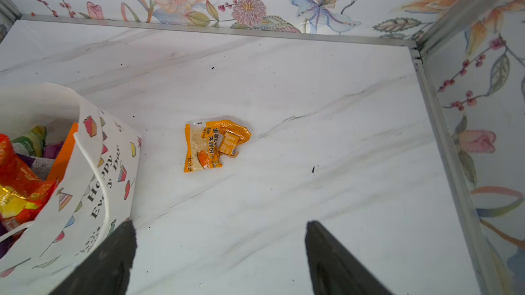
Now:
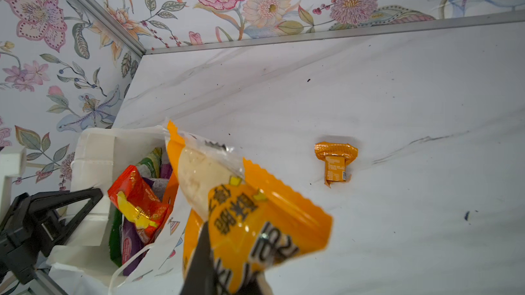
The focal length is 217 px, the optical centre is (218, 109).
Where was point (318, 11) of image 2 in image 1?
[223, 8]
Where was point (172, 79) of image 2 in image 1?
[60, 53]
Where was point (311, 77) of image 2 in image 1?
[215, 66]
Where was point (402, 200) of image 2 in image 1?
[277, 164]
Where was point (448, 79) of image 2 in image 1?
[306, 76]
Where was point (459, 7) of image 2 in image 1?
[313, 26]
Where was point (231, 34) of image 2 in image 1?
[139, 14]
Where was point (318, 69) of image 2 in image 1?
[221, 59]
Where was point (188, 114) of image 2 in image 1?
[83, 95]
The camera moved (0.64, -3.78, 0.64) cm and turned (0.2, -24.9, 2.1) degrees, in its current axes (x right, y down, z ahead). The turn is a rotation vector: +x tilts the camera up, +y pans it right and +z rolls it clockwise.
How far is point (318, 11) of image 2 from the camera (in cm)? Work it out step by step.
Same point in image 1: (223, 8)
Lens distortion: small, but non-square pixels can throw off triangulation
Depth by eye ≈ 52.4 cm
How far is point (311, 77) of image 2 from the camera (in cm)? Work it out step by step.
Same point in image 1: (215, 66)
Lens distortion: small
Corrected for the turn = (215, 66) rotated by (-0.2, 24.9, -2.1) degrees = (313, 61)
Parallax in y = 61 − 77 = -16 px
Pixels from centre = 61 − 109 = -48 px
Depth = (focal length × move down − pixels from centre × move ahead) ÷ parallax = (217 × (-3.78) − (-48) × 0.64) ÷ (-16) = (-820.26 − (-30.72)) ÷ (-16) = -789.54 ÷ (-16) = 49.3 cm
